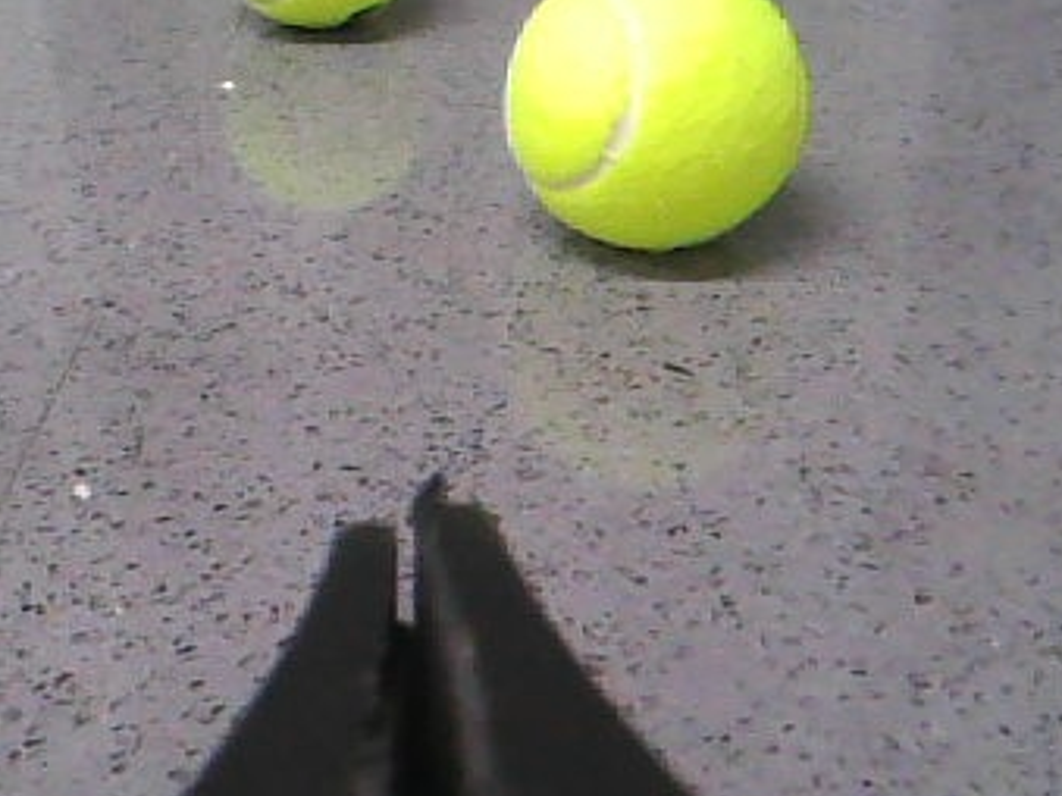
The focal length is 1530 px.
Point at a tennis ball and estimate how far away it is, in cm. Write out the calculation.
Location: (659, 73)
Opposite edges: (520, 168), (792, 32)
Size in the image = sqrt((792 - 520)**2 + (168 - 32)**2) = 304 px
True size ~ 6.4 cm
Depth = focal length * true size / size in the image = 1530 * 6.4 / 304 = 32.2 cm
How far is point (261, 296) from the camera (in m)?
0.330
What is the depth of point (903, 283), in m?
0.326
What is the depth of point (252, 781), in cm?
7.9
